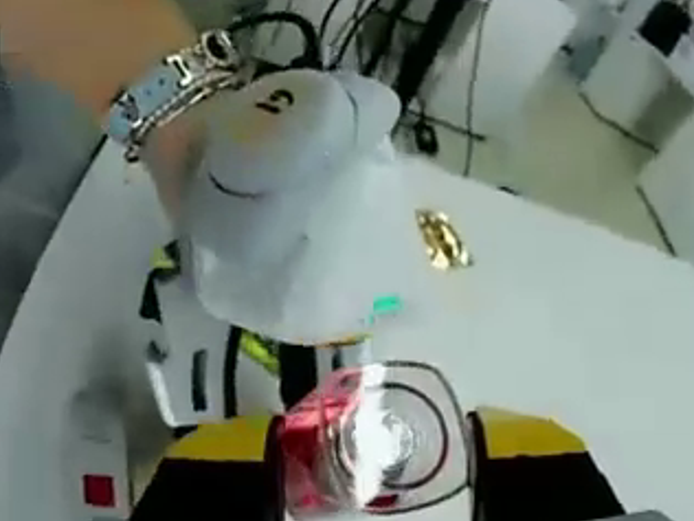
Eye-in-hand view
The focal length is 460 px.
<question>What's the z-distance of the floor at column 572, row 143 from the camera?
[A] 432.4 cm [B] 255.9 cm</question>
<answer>B</answer>
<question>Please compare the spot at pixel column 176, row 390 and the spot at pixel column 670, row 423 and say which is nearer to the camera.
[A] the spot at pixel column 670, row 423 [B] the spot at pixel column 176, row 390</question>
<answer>B</answer>
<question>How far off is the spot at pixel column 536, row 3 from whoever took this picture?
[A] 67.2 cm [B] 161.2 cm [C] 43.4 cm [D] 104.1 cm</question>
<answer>B</answer>
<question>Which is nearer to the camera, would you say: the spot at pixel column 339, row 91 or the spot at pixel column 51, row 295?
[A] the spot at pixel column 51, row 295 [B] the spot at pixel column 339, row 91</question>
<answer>B</answer>
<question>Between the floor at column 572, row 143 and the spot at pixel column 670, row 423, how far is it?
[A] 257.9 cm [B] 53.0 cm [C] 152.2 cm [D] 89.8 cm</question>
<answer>A</answer>
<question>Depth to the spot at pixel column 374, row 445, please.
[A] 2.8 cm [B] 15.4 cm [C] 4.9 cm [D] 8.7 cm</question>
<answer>D</answer>
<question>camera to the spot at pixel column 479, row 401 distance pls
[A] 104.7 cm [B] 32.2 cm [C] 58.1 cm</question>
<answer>B</answer>
